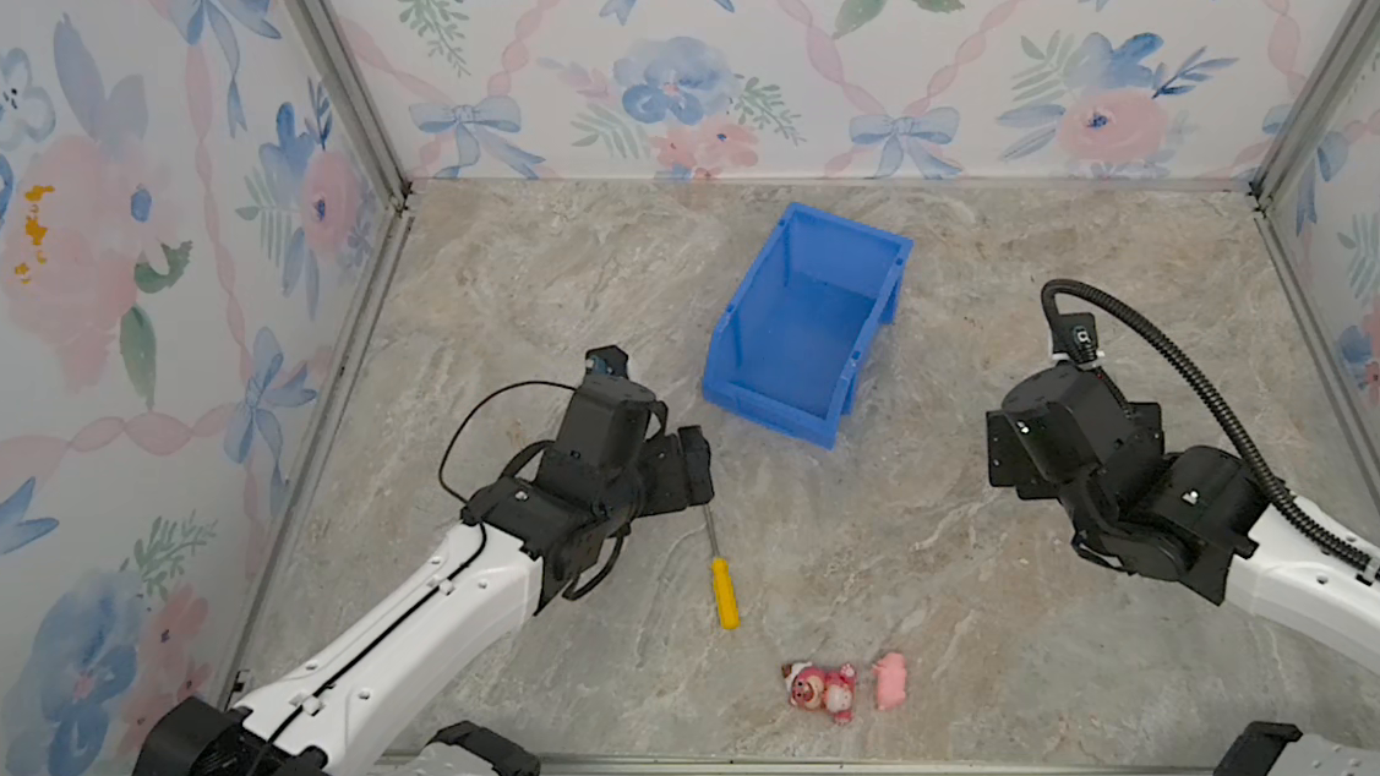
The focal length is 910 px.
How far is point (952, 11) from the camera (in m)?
1.065
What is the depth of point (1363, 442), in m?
1.021
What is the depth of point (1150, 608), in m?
0.880
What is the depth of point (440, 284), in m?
1.128
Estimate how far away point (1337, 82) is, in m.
1.085
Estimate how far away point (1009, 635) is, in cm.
86.2
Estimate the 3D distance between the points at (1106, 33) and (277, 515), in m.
1.081
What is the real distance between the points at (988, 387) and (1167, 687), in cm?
34.2
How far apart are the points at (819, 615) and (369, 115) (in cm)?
81.2
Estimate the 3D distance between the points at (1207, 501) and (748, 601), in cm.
47.5
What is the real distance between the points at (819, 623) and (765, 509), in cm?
12.8
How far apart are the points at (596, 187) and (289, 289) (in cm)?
38.6
